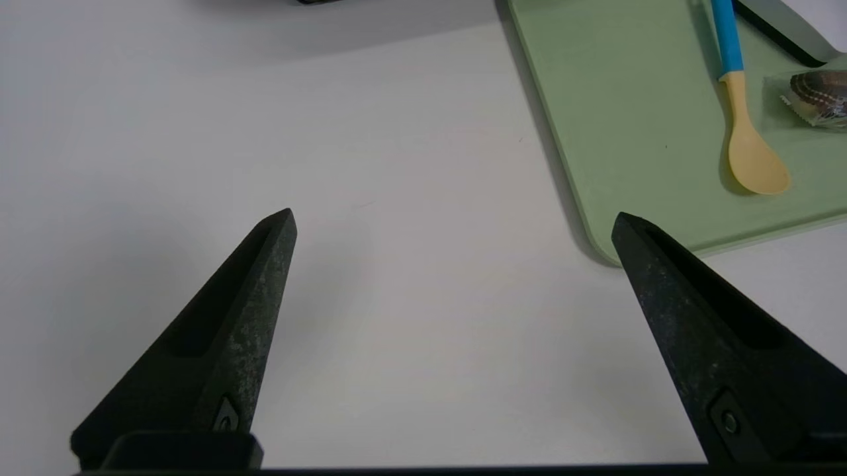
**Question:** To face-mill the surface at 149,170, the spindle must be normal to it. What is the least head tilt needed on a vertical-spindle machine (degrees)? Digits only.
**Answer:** 0

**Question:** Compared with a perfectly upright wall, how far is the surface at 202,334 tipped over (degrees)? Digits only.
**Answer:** 46

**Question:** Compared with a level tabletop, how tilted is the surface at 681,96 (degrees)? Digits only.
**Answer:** 1

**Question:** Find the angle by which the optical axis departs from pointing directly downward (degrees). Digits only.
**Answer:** 14

